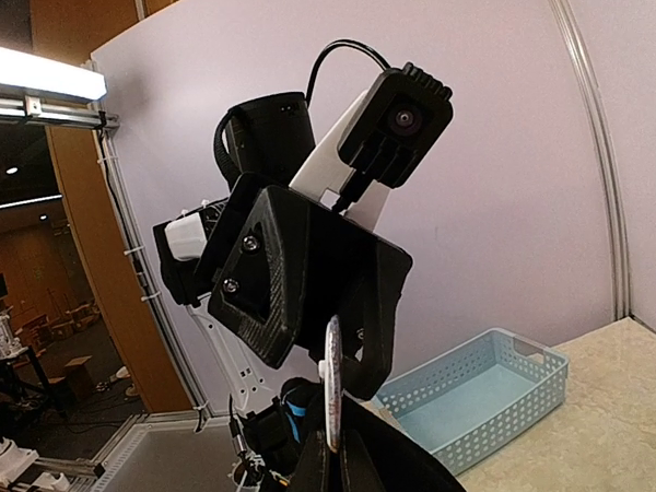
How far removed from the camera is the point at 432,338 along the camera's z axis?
0.741m

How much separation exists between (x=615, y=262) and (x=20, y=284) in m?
5.532

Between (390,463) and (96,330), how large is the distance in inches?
207.99

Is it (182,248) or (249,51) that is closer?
(182,248)

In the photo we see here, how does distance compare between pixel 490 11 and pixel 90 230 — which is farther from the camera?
pixel 90 230

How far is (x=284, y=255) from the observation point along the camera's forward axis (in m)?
0.128

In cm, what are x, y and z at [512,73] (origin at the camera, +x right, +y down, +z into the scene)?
(36.0, -33.8, 61.5)

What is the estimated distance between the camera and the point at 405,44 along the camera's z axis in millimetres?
624

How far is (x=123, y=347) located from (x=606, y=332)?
69.81 inches

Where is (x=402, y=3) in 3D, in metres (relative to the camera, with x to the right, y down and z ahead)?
(0.145, -0.467, 0.605)

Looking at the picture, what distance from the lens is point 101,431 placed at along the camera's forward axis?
7.221 feet

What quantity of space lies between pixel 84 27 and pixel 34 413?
3145 mm

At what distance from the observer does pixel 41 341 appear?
3.773 metres

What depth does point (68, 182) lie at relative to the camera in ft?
4.398

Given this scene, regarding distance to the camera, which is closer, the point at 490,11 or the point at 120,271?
the point at 490,11

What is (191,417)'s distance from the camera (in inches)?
32.28

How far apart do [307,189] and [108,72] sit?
0.776 meters

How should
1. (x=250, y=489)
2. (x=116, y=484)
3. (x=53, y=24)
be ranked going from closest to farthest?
(x=250, y=489)
(x=116, y=484)
(x=53, y=24)

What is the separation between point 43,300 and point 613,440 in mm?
5470

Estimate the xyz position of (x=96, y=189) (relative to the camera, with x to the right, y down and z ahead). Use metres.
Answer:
(-0.968, -0.240, 1.344)

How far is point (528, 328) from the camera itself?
72.0 centimetres

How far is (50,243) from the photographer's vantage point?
160.16 inches

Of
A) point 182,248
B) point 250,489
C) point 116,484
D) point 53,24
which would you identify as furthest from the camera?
point 53,24
